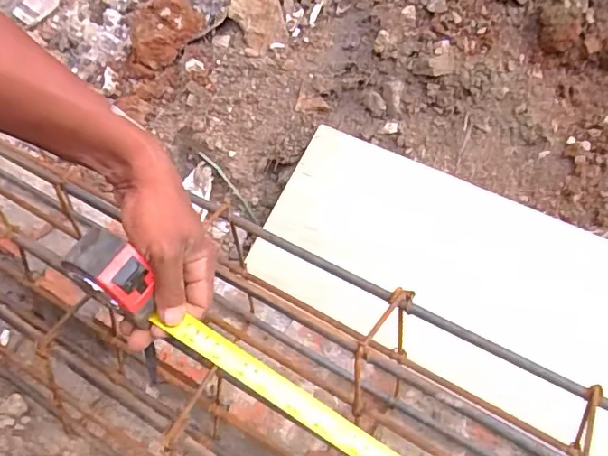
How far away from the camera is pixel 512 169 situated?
69.8cm

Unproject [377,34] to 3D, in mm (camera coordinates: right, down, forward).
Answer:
(102, -270, 741)

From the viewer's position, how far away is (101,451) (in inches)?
24.77

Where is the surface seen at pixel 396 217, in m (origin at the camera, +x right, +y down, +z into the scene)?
(0.124, -0.015, 0.733)

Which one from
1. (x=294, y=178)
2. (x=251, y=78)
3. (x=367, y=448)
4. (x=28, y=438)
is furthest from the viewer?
(x=251, y=78)

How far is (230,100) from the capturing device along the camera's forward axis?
2.716ft

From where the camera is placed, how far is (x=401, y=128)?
2.388ft

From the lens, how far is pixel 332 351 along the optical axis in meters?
0.683

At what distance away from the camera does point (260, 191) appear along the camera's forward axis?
0.806 metres

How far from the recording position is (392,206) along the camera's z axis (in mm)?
734

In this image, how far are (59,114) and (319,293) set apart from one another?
0.432 meters

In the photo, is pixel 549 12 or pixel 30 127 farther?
pixel 549 12

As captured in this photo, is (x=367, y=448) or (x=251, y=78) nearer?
(x=367, y=448)

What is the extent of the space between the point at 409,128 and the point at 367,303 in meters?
0.241

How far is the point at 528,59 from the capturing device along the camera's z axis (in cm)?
68.4

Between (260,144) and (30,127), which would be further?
(260,144)

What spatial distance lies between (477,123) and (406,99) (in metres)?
0.099

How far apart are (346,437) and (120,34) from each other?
883 mm

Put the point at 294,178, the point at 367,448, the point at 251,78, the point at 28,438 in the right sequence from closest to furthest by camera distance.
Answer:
the point at 367,448 → the point at 28,438 → the point at 294,178 → the point at 251,78

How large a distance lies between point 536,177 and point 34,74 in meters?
0.581

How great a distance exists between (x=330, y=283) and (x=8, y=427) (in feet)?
1.349

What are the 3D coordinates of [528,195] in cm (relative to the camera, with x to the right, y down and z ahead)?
(28.8, -4.2, 69.2)

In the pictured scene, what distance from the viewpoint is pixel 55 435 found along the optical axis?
641 mm
